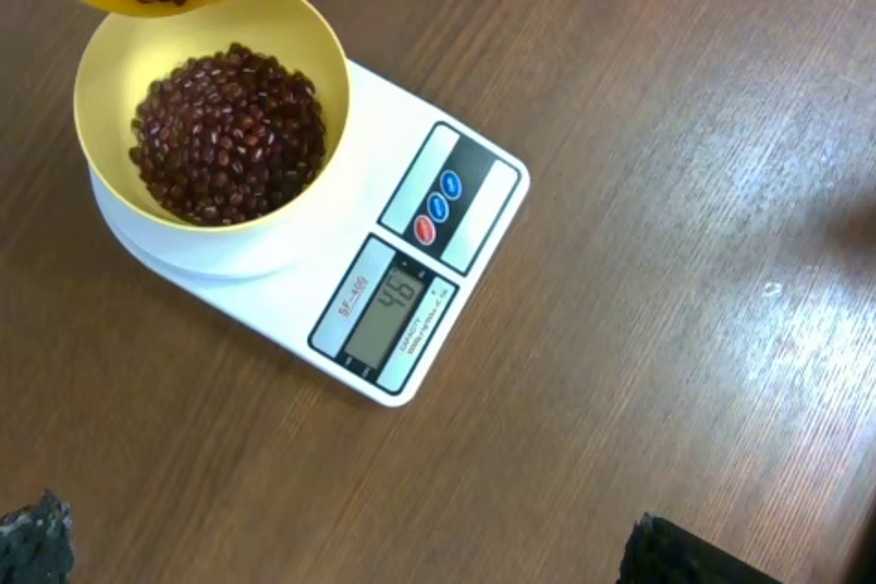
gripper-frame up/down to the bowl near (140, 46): 70 mm up
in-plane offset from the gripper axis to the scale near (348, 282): 4 mm left and 41 mm down
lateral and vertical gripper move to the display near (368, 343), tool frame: 7 mm right and 69 mm down
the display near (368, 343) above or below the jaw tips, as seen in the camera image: above
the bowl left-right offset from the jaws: 101 mm left
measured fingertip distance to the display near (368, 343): 217 mm
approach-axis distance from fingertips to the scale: 219 mm
